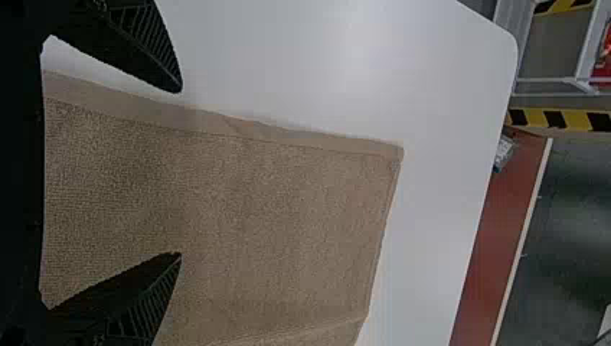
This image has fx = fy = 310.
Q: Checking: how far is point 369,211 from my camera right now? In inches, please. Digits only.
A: 13.3
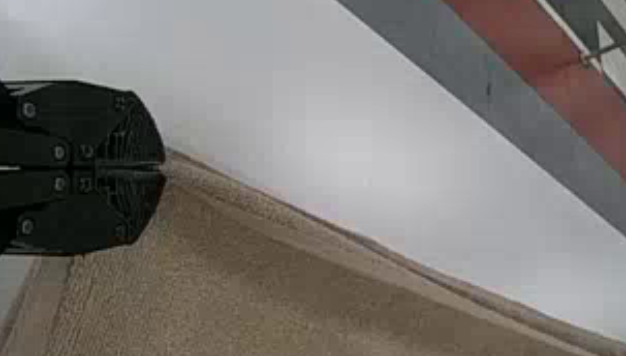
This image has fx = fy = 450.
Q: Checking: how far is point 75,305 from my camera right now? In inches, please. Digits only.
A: 8.2
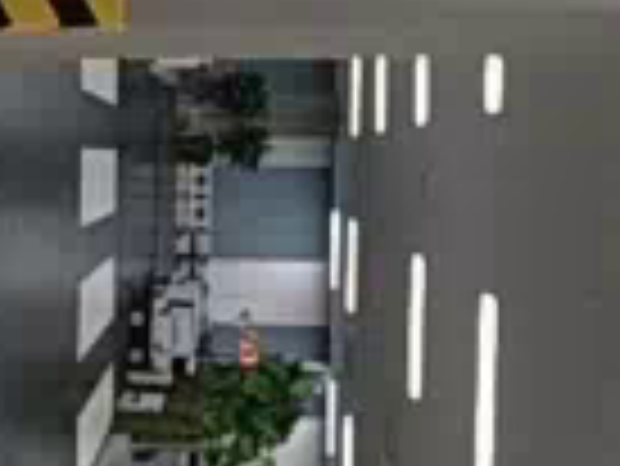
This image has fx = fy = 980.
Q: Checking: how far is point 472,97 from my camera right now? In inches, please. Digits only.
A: 283.4
